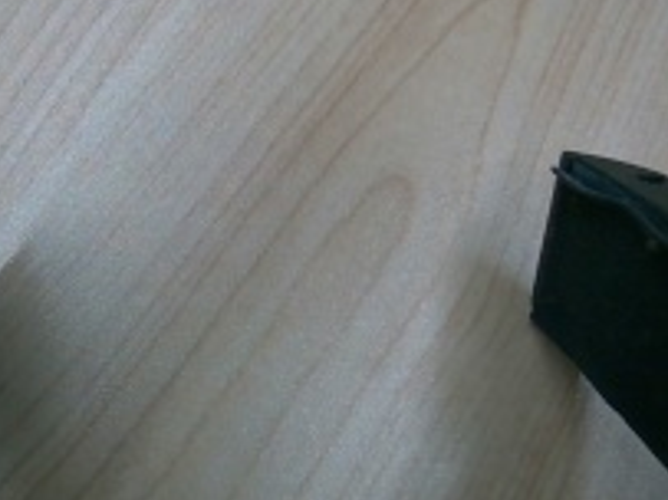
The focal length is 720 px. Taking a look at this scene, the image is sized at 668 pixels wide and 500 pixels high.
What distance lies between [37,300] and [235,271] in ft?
0.095

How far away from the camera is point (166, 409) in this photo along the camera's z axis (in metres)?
0.096

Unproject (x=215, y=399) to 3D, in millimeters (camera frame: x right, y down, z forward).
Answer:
(-16, 20, 98)

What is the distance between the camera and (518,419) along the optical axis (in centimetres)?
10.4

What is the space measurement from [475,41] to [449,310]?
0.161 feet

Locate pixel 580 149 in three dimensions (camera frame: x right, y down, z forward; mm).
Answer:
(39, -16, 122)

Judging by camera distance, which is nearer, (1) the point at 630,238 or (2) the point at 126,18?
(1) the point at 630,238

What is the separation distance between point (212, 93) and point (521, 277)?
5.6 centimetres

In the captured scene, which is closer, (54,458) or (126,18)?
(54,458)

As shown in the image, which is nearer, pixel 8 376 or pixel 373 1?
pixel 8 376

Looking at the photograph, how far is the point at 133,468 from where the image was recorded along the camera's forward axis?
3.64 inches

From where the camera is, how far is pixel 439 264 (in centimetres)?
11.0

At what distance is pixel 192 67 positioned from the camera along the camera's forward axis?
4.58 inches

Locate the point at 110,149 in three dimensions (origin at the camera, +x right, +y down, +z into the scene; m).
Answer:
(-0.035, -0.016, 0.109)

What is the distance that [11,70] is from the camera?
11.1cm

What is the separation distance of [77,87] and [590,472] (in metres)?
0.094

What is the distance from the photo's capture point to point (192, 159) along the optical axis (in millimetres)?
110

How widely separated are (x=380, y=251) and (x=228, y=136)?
0.030 meters

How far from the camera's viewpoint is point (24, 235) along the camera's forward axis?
101mm

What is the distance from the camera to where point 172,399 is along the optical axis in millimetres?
97

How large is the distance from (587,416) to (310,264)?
0.043m
